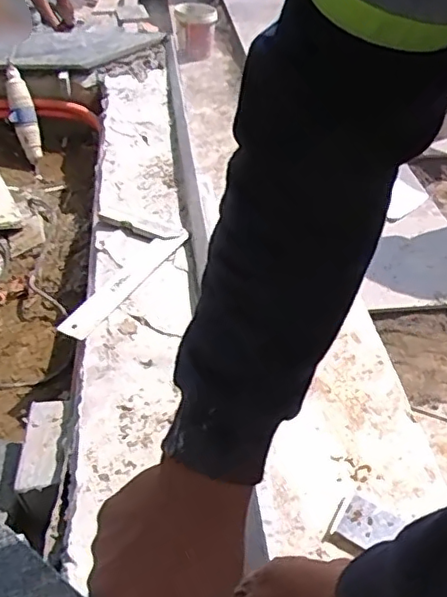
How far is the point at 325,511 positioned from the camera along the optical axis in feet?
3.282

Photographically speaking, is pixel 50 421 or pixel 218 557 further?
pixel 50 421

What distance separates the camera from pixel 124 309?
75.4 cm

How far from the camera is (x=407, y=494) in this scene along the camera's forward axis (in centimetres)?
103.6

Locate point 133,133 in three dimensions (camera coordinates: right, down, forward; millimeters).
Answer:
(-181, -332, 1181)

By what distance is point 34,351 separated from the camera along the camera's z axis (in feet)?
2.810

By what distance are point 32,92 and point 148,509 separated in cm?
131.0

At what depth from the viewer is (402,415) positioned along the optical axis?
118.7 cm

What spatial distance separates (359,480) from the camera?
1052 millimetres

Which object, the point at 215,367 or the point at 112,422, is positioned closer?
the point at 215,367

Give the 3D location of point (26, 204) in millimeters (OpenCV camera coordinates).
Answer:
(-421, -201, 1261)

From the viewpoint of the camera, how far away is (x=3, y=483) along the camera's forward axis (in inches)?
26.27

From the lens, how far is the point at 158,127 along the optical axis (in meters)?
1.197

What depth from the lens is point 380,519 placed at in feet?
3.198

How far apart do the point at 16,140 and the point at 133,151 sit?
1.530 feet

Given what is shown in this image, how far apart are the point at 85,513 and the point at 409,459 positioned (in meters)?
0.756

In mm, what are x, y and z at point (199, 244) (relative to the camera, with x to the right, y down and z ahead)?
(-34, -77, 830)

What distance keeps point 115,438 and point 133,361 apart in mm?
111

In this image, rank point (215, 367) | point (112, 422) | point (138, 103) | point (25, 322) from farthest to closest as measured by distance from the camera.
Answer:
1. point (138, 103)
2. point (25, 322)
3. point (112, 422)
4. point (215, 367)

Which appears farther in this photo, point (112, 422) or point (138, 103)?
point (138, 103)

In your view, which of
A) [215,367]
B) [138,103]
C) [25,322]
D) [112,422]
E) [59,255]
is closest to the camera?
[215,367]

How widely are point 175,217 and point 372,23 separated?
27.45 inches

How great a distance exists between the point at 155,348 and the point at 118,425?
4.63 inches
